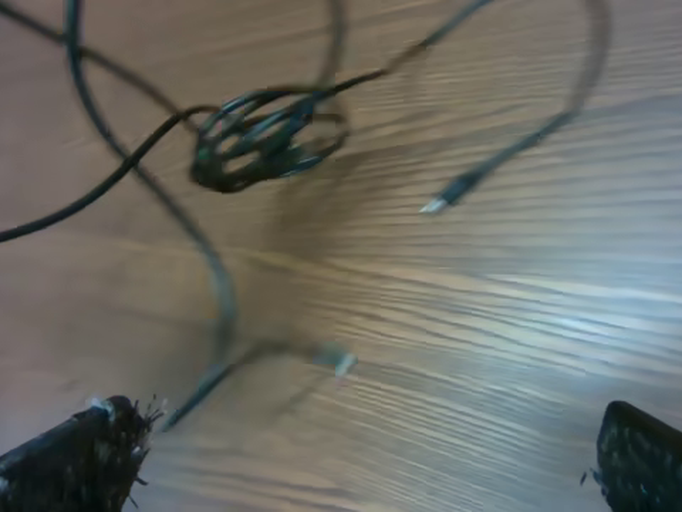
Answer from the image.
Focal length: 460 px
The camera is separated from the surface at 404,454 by 31.0 cm.
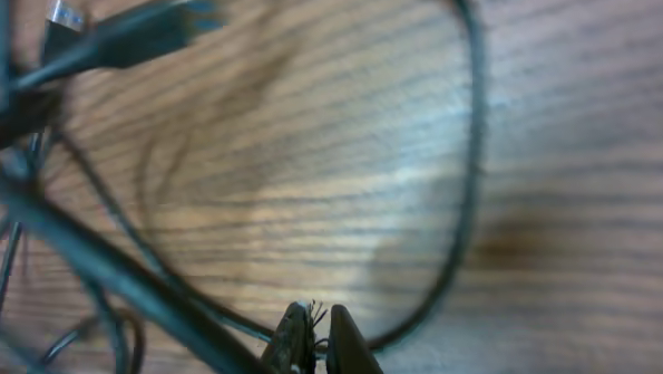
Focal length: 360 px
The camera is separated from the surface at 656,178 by 11.1 cm.
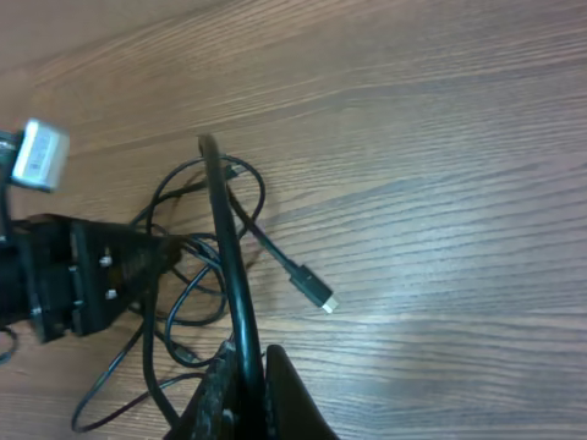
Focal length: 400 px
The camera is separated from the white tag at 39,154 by 22.8 cm.
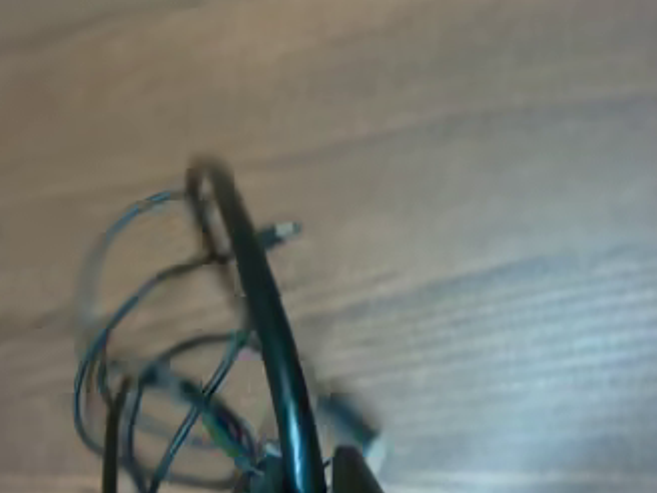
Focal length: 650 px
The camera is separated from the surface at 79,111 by 53.6 cm.
